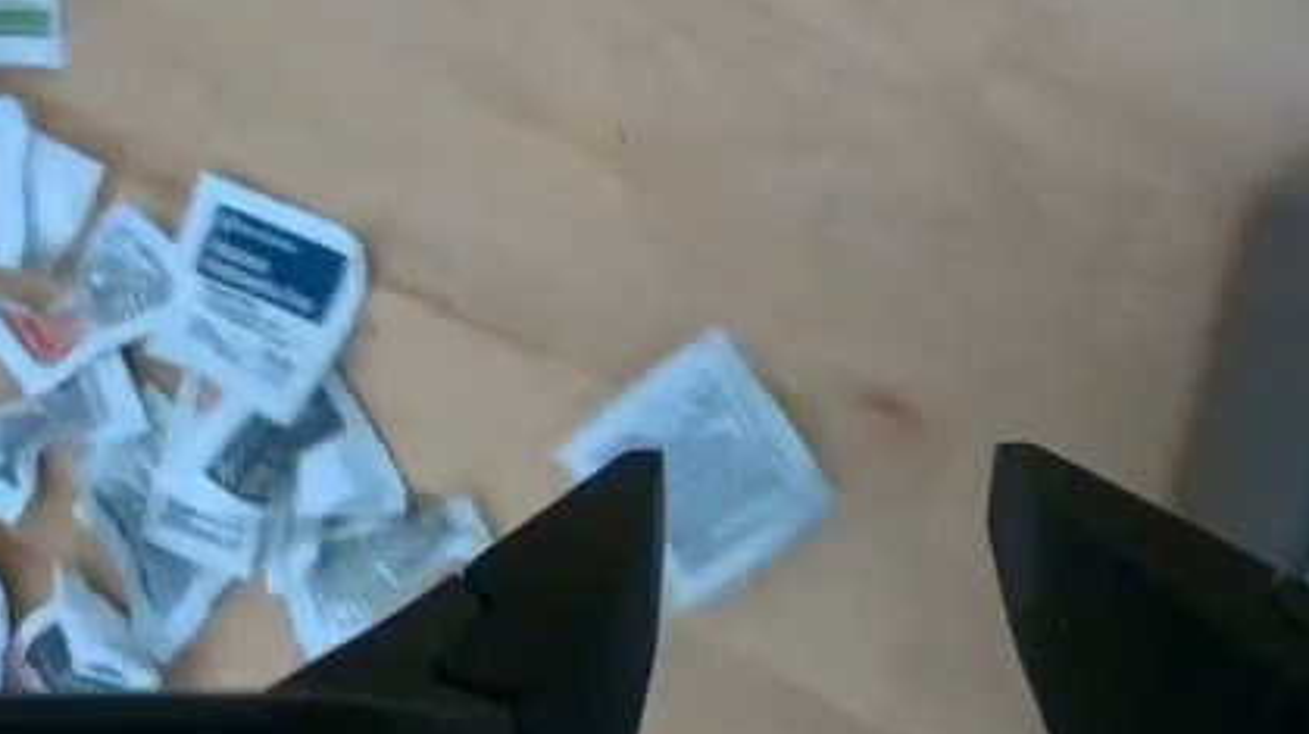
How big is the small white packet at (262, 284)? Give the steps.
Physical size ≈ 5.0 cm
Edge pixels: (221, 385), (295, 206)
Apparent size = √((295 - 221)² + (385 - 206)²) = 194 px
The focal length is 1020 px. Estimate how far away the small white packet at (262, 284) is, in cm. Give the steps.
Depth = focal length · physical size / apparent size = 1020 · 5.0 / 194 = 26.3 cm
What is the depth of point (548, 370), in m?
0.246
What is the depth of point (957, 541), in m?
0.236
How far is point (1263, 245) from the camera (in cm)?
21.6
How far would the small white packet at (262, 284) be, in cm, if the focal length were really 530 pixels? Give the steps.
Depth = focal length · physical size / apparent size = 530 · 5.0 / 194 = 13.7 cm
